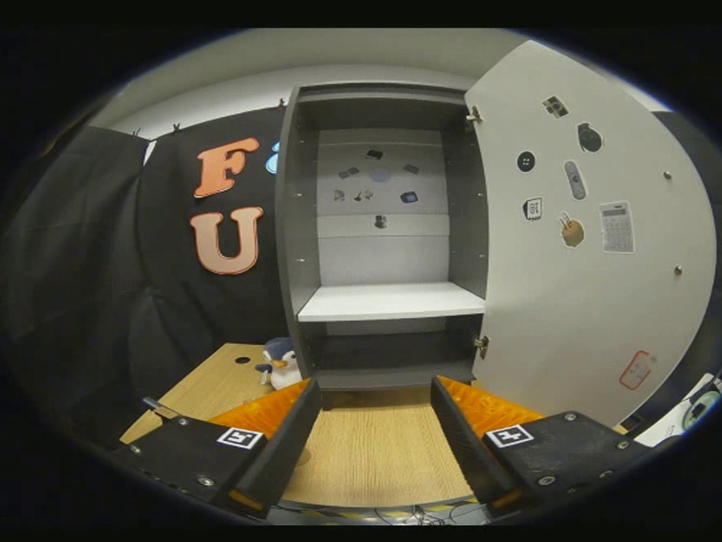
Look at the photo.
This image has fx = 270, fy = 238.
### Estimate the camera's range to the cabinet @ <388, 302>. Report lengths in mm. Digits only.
595

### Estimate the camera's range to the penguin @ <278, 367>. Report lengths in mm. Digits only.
602

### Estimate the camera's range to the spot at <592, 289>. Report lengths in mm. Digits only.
191

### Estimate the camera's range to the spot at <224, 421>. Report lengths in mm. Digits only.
83

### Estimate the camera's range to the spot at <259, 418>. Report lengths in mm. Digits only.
92

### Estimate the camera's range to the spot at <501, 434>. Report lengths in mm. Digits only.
61

